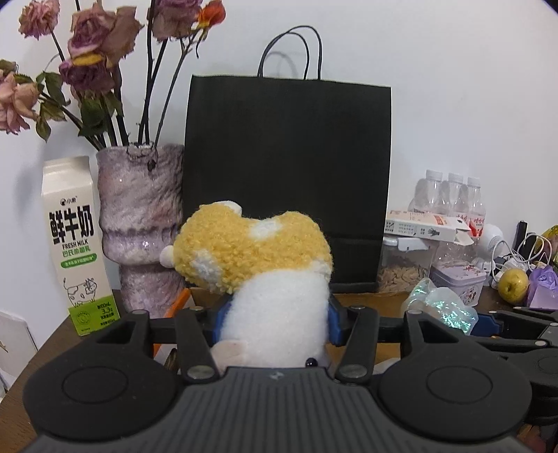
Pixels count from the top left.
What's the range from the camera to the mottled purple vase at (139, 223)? Approximately 276 millimetres
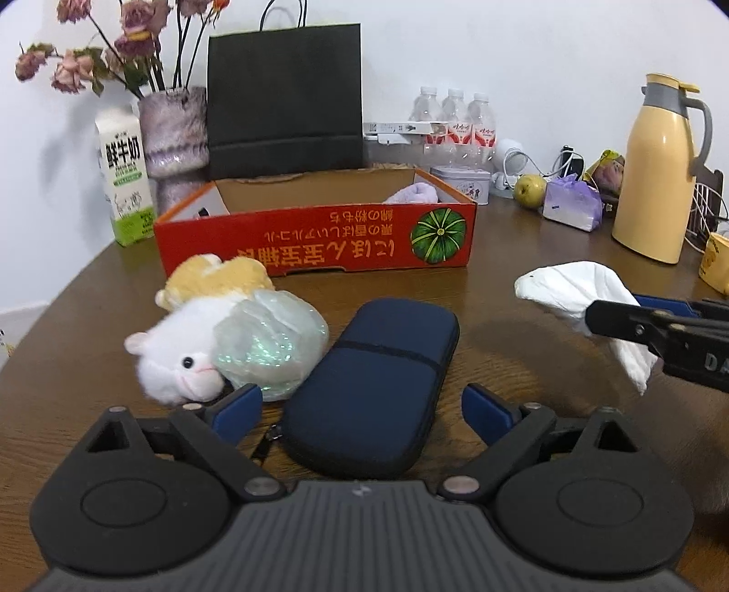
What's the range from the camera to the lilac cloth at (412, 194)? Approximately 371 millimetres
